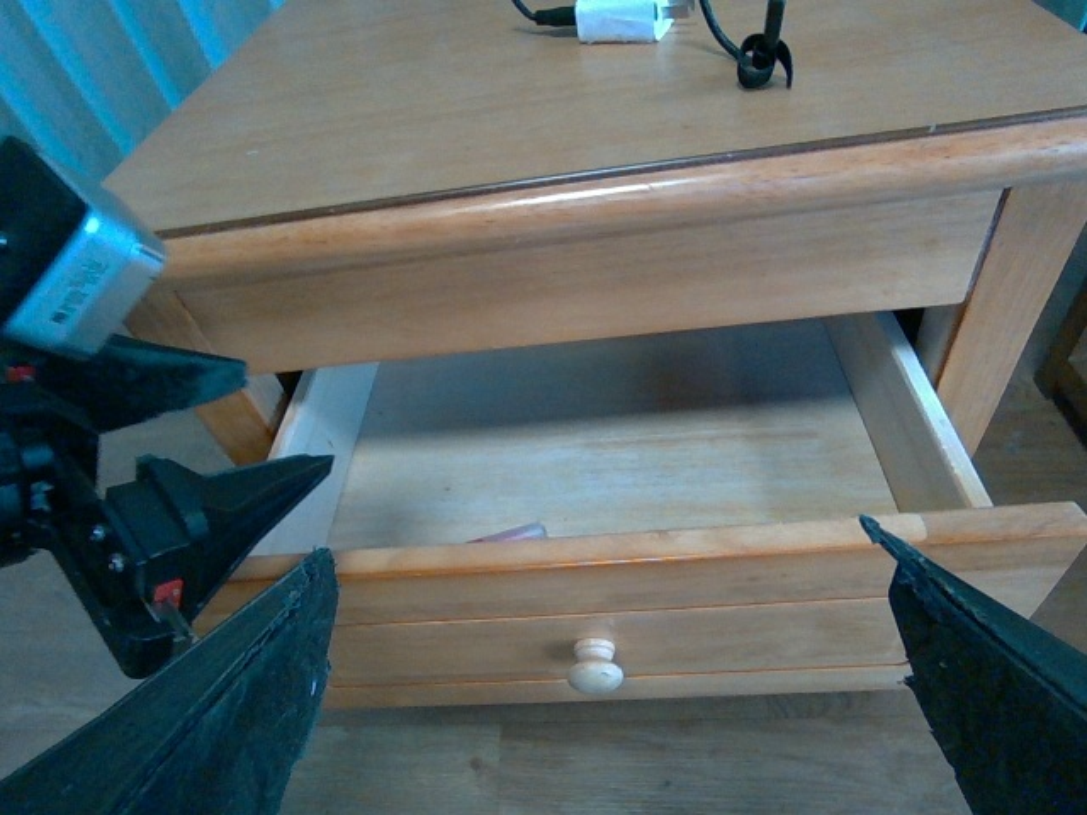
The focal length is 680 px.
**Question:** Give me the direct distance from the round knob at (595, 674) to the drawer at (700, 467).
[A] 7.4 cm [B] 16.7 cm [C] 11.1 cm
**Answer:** B

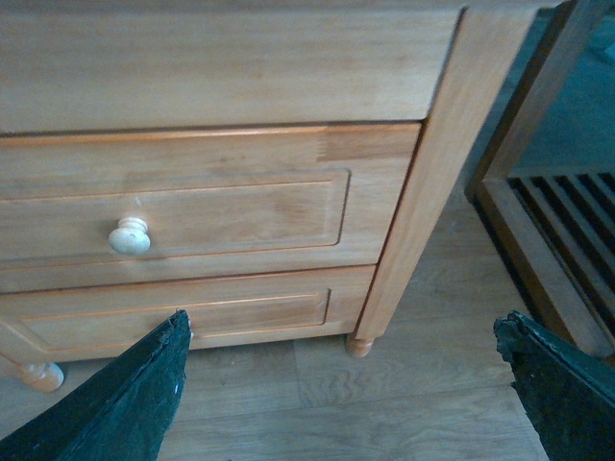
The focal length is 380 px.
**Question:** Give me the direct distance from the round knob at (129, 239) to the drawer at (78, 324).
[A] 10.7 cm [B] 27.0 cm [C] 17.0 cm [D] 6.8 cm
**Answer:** C

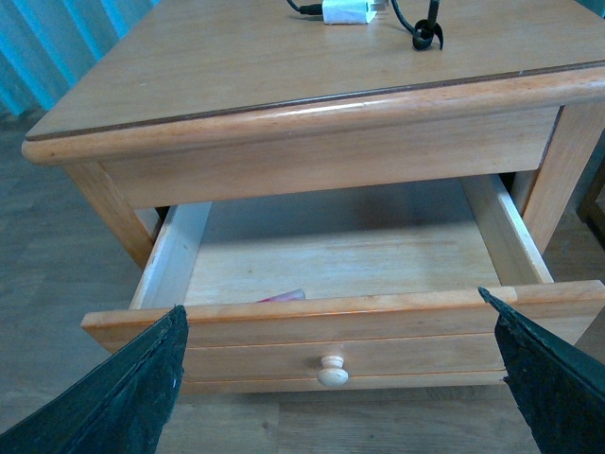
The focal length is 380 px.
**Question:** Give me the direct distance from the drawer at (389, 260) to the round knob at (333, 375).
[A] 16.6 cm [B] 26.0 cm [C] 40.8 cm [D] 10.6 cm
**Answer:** A

